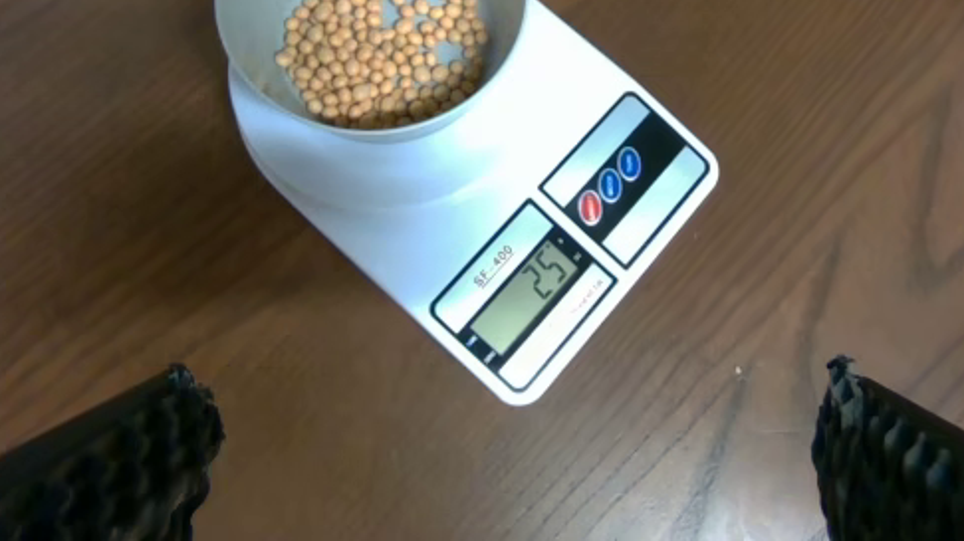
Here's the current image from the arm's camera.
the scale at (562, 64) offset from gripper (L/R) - Right: 2.2 cm.
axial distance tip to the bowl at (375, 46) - 21.1 cm.
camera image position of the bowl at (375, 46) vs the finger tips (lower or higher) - Higher.
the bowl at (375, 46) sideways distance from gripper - Left: 6.2 cm.
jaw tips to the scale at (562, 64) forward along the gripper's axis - 23.5 cm.
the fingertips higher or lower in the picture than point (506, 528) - Higher.
